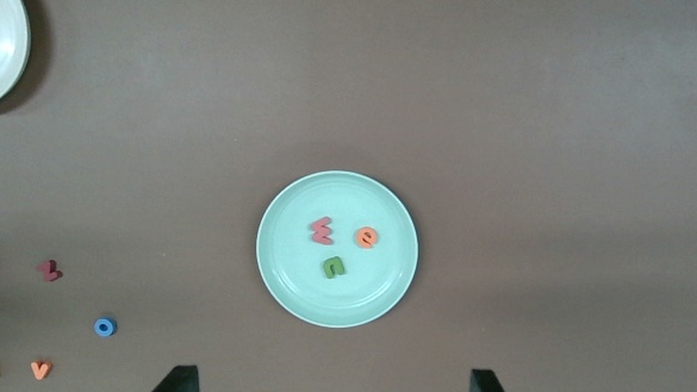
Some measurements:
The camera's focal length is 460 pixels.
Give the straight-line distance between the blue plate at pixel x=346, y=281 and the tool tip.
About 43.5 centimeters straight-line.
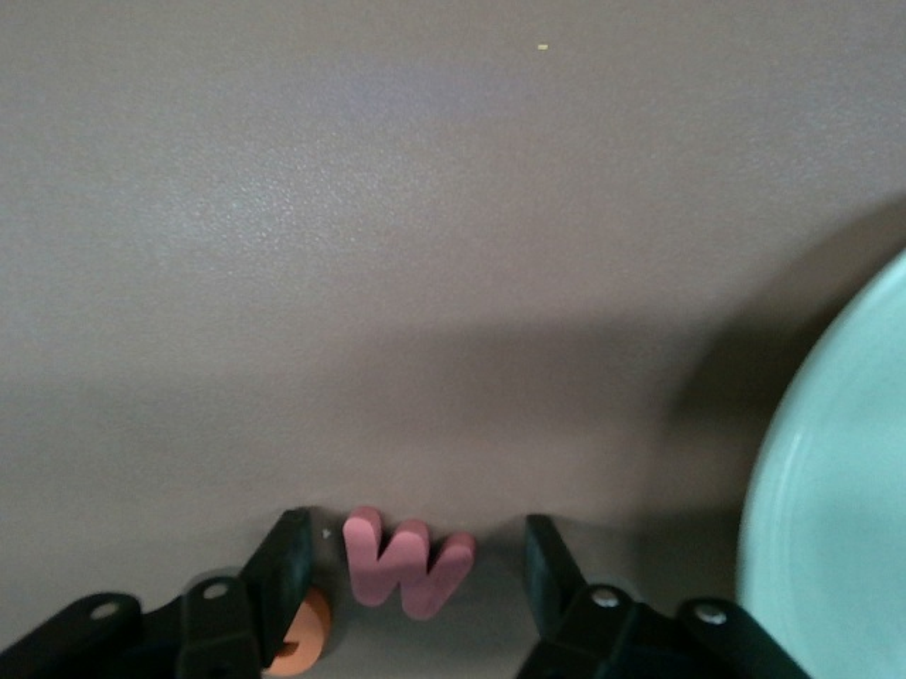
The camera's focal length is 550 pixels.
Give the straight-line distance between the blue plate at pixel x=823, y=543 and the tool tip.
About 10.7 centimeters straight-line.
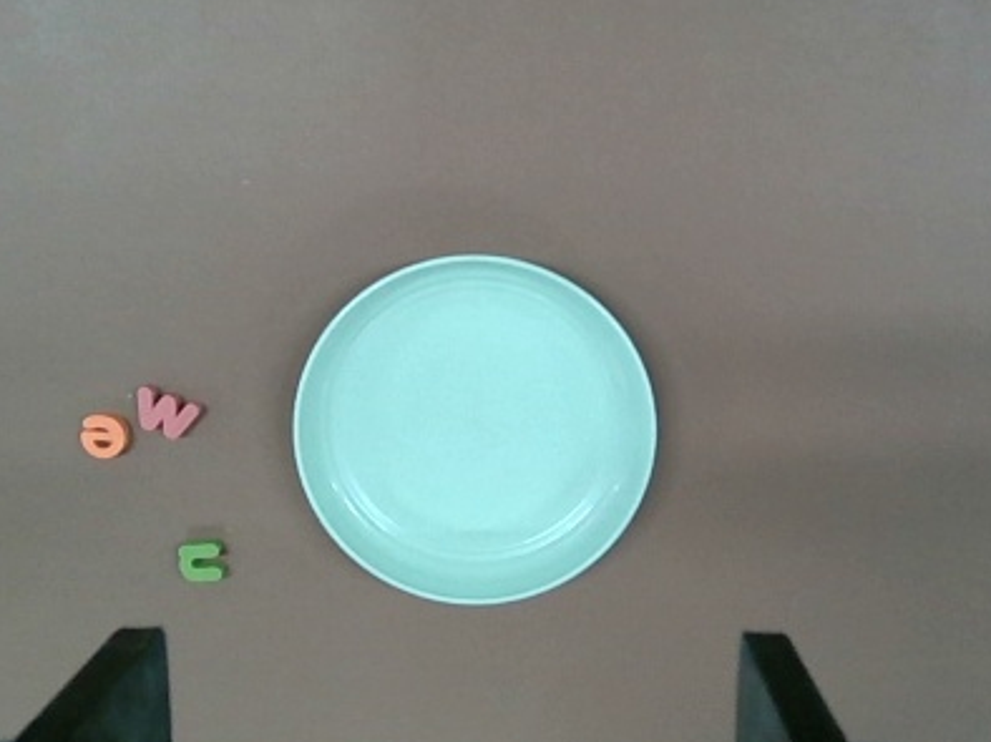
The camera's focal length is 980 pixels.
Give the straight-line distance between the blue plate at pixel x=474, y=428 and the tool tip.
About 39.3 centimeters straight-line.
